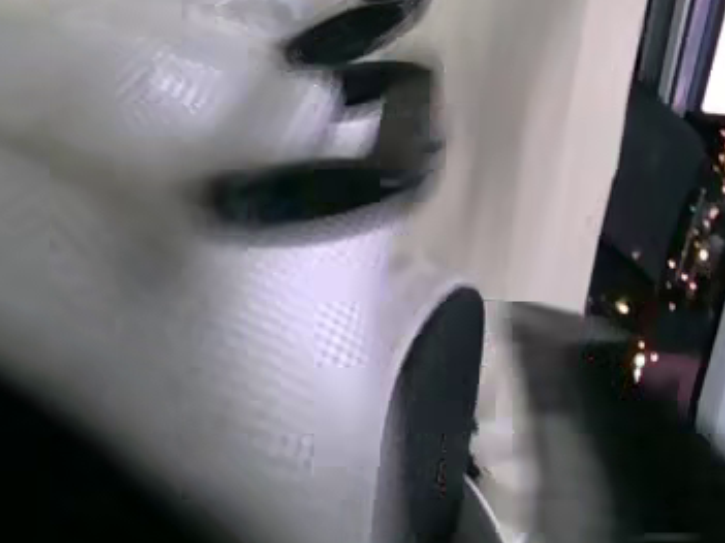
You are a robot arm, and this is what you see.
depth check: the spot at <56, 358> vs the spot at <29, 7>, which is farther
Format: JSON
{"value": "spot at <29, 7>"}
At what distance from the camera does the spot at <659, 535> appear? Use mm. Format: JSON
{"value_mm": 72}
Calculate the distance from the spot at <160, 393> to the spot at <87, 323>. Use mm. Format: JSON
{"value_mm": 11}
